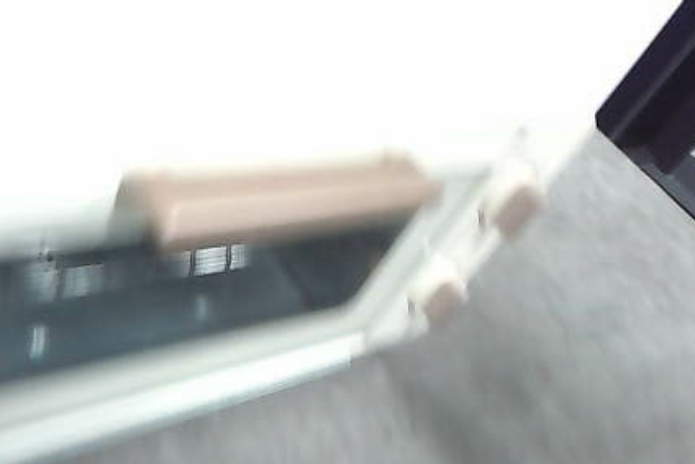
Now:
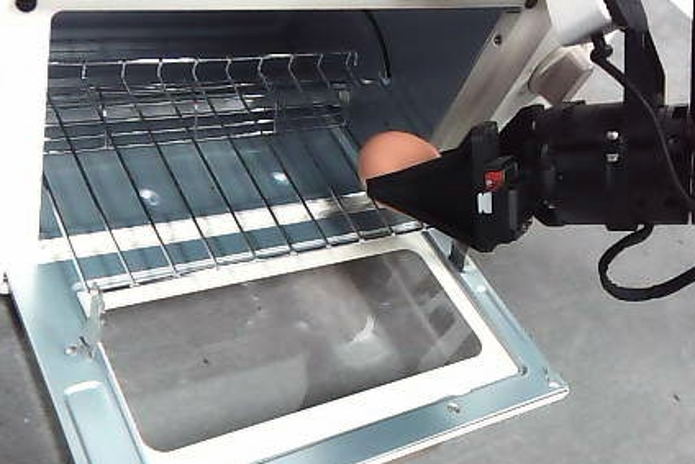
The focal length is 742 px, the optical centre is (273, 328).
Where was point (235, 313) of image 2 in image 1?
hidden
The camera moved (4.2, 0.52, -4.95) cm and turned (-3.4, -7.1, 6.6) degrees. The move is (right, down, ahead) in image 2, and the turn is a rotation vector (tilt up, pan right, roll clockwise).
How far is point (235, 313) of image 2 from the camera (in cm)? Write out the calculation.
Match in image 1: hidden, so can't triangulate
Depth ≈ 46.4 cm
